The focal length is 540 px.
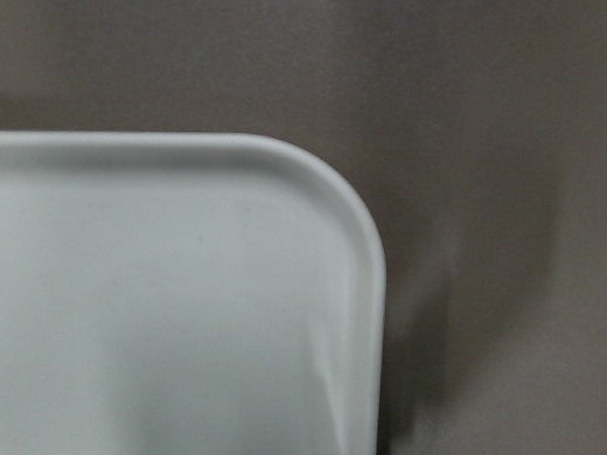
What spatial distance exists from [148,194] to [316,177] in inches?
1.64

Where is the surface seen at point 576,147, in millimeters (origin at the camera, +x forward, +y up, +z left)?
(135, 20, -69)

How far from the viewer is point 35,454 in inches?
5.78

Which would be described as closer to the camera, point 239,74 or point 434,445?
point 239,74

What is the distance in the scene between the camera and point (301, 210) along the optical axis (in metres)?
0.136

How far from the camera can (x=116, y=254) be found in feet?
0.446

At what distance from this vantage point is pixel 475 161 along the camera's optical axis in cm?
13.5

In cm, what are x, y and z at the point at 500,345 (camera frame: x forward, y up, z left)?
(14.8, -3.2, -5.4)

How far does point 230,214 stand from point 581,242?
0.092 m

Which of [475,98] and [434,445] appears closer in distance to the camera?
[475,98]

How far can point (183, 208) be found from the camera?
134 mm

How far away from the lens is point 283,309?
140mm

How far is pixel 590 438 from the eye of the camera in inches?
6.16

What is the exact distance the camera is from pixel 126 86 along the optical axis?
128mm

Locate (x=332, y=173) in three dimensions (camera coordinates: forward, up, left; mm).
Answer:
(134, 14, -7)

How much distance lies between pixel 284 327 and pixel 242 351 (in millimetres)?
13

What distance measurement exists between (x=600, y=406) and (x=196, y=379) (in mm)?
114

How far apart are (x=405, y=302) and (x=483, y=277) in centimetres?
2.2

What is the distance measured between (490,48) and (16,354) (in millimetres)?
142

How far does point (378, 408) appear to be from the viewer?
0.151 metres
